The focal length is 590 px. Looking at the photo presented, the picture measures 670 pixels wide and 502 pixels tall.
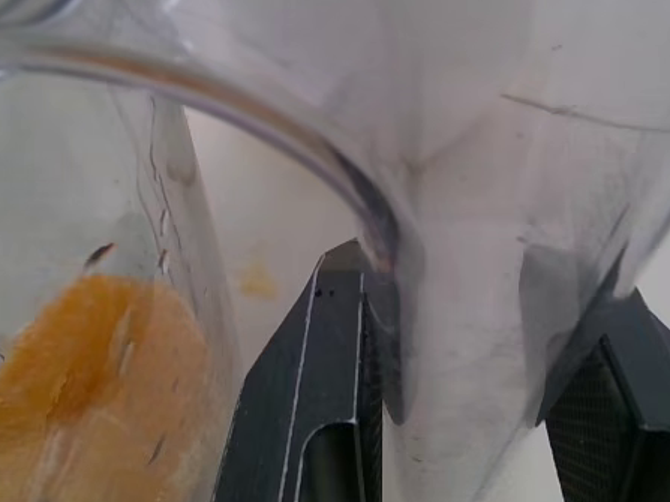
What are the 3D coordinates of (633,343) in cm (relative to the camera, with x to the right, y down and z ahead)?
(3.5, 1.1, 6.7)

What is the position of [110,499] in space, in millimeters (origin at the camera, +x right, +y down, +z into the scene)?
(-39, 43, 106)

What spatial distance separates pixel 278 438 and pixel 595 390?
0.036 metres

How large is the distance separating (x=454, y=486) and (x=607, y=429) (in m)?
0.031

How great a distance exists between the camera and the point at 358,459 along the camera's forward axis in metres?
0.064

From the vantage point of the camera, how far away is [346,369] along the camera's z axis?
6.5cm

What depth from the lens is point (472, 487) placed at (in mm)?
88

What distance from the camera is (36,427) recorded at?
10.7cm

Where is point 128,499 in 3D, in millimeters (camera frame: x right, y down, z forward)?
(-36, 44, 106)

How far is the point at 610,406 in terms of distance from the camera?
63 millimetres

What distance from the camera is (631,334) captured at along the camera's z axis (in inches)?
2.67

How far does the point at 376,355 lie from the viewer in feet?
0.241

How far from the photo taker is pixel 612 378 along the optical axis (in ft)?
0.210

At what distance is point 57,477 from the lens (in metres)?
0.105
